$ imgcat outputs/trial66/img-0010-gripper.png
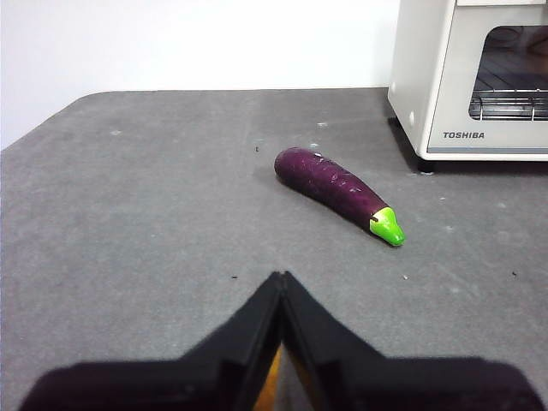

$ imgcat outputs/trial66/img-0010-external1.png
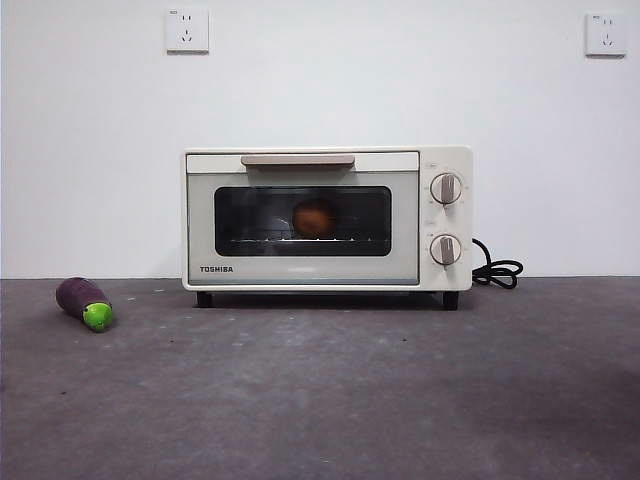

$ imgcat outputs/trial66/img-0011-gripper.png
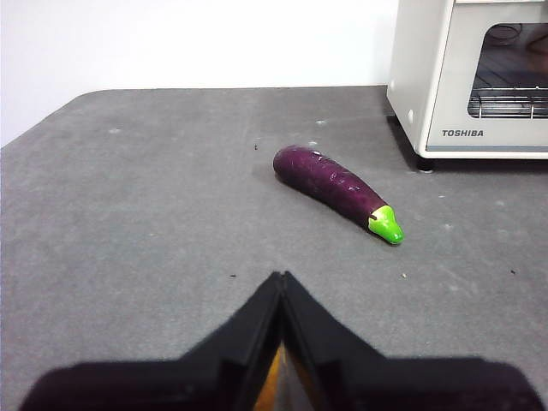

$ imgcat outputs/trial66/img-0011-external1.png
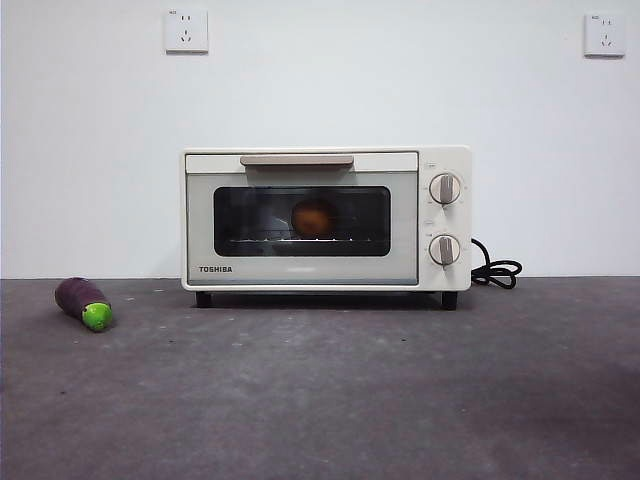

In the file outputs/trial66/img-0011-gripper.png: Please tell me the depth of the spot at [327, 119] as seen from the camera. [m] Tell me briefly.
Maybe 0.589 m.

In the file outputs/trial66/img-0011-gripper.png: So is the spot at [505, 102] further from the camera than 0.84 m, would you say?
No

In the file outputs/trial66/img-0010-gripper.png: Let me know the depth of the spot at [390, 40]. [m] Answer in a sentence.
I'd estimate 0.695 m.

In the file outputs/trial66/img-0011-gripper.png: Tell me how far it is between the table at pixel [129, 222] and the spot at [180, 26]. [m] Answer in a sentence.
That's roughly 0.452 m.

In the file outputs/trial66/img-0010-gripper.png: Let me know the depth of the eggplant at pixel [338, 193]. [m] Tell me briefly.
Approximately 0.359 m.

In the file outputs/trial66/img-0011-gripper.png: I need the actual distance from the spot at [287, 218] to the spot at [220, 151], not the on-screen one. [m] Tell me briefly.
Best guess: 0.174 m.

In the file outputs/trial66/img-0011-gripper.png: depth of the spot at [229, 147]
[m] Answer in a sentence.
It's about 0.508 m away.

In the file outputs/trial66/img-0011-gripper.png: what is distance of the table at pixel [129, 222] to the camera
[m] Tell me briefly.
Roughly 0.369 m from the viewpoint.

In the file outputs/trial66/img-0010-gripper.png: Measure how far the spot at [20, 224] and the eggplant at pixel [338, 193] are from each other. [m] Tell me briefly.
approx 0.302 m

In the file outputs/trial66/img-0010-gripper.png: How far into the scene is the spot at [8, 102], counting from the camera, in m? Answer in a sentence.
Its depth is about 0.733 m.

